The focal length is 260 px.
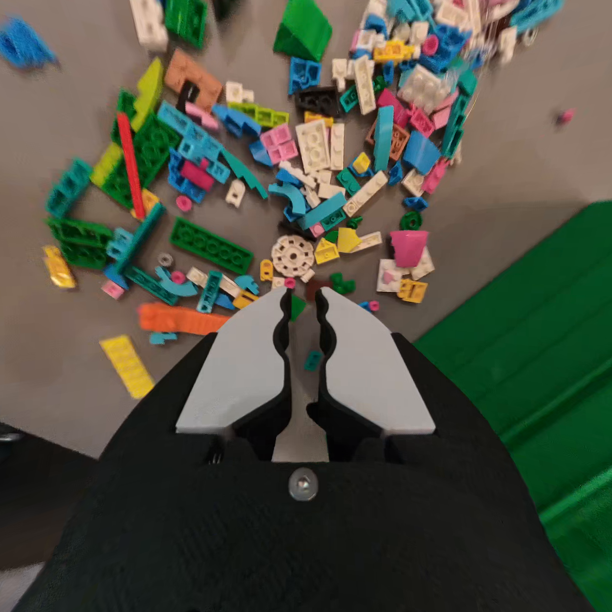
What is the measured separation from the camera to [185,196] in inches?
5.80

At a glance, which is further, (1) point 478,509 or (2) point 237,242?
(2) point 237,242

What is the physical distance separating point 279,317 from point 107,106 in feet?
0.466

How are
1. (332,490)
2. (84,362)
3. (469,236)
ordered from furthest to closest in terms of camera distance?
(469,236) > (84,362) > (332,490)

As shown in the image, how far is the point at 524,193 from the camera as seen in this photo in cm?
19.2

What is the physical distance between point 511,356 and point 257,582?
17.3cm

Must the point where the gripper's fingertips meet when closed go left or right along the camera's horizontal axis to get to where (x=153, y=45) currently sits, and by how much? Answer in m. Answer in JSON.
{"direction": "left", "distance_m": 0.071}

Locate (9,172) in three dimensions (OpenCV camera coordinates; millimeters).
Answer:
(-153, -69, 132)

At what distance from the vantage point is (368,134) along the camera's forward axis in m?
0.154

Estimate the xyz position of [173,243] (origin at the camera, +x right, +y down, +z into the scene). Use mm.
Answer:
(-79, -38, 153)

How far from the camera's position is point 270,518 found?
45 millimetres

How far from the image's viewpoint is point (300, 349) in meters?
0.203

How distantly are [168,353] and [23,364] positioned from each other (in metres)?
0.088

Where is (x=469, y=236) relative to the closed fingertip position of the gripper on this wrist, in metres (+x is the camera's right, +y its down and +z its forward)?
(0.125, -0.045, 0.051)

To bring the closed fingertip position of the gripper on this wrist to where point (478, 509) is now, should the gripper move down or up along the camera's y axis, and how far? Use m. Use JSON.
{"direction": "down", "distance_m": 0.048}

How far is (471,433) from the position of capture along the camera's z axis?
62mm

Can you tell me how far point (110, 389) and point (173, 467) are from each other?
172 millimetres

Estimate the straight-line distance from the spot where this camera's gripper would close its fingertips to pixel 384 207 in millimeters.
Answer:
86

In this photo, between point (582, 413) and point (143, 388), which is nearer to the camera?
point (582, 413)

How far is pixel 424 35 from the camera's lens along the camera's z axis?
13.7 cm

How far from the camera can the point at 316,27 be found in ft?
0.430

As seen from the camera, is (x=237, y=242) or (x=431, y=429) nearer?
(x=431, y=429)

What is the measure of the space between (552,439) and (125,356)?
23.9cm

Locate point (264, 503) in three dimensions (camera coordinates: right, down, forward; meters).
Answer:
(-0.008, 0.036, 0.047)

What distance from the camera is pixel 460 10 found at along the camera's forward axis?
13.6 cm

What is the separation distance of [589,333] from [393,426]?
14.5cm

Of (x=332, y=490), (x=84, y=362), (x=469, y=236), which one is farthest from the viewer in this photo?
(x=469, y=236)
